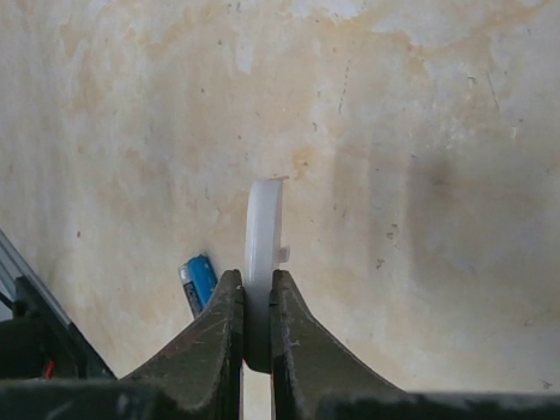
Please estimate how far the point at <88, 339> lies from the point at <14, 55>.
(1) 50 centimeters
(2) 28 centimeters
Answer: 2
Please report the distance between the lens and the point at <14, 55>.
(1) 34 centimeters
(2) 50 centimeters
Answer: 2
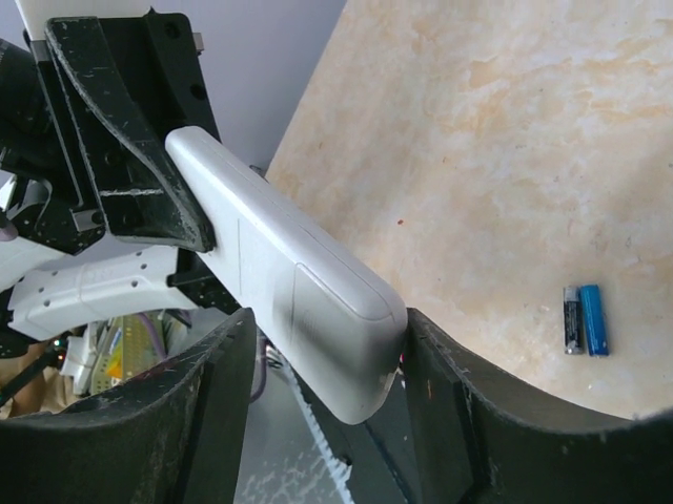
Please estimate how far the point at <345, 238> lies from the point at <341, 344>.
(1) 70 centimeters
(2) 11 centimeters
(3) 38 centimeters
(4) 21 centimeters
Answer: 3
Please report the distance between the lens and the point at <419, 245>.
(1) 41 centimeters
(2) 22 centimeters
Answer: 1
